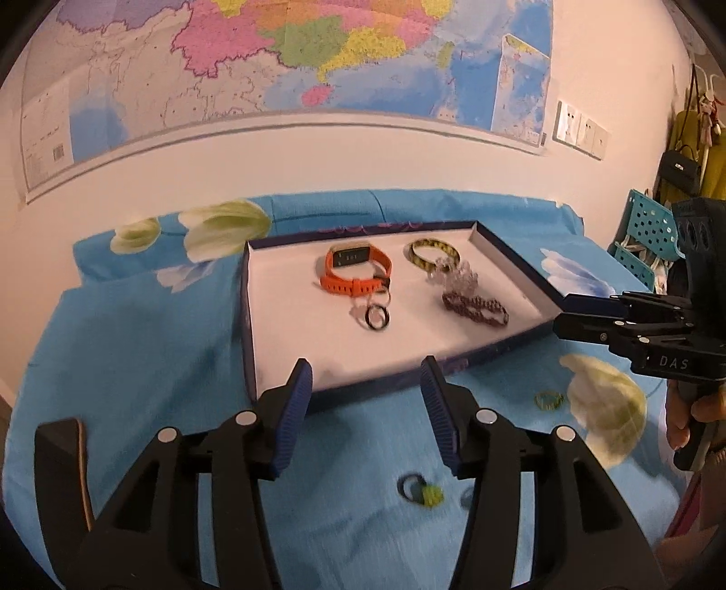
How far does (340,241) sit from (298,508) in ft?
0.84

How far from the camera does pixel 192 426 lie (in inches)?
5.66

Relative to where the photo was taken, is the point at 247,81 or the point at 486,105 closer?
the point at 247,81

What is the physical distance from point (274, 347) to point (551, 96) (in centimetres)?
60.2

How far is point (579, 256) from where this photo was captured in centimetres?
38.8

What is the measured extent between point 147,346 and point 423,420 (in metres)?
0.23

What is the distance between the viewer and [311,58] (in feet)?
0.79

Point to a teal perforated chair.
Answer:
(644, 236)

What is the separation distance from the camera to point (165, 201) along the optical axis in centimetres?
28.4

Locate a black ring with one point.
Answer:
[378, 315]

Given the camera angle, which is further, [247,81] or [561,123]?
[561,123]

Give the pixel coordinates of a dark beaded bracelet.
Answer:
(474, 307)

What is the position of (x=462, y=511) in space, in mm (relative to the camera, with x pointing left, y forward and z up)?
(-57, 119, -128)

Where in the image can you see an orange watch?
(353,273)

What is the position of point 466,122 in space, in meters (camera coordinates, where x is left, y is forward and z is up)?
(-0.154, 0.346, 0.259)

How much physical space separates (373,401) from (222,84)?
1.190ft

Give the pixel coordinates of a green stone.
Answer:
(420, 490)

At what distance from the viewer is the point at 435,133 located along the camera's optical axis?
1.141ft

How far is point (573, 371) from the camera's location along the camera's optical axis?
0.660 ft

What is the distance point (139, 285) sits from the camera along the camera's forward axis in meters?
0.24

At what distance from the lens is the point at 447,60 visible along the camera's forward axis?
27.5 cm

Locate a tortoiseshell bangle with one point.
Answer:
(434, 252)

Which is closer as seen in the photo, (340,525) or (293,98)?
(340,525)
